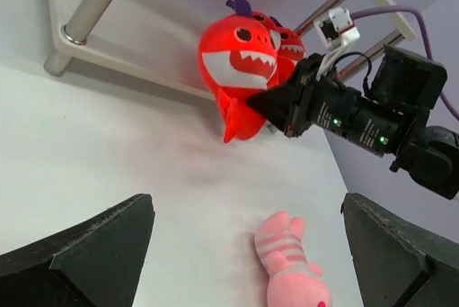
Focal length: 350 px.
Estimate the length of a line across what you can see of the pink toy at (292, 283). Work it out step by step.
Actual size ≈ 8.7 cm
Edges: (267, 293), (321, 273)
Size in the image = √((321 − 267)² + (293 − 273)²) = 58 px
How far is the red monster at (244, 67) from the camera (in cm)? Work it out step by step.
Actual size ≈ 10.5 cm
Edges: (205, 81), (276, 57)
Size in the image = √((276 − 205)² + (81 − 57)²) = 75 px
Distance = focal length × actual size ÷ size in the image = 350 × 10.5 ÷ 75 = 49.0 cm
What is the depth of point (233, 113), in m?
0.470
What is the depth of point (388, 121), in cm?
39.5
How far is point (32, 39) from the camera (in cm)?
44.9
